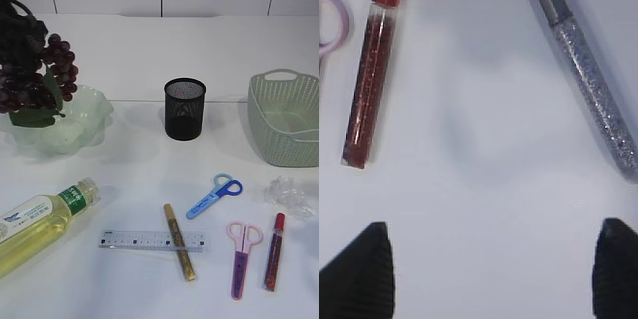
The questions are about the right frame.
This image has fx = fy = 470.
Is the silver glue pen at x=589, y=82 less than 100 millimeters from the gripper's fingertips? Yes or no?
no

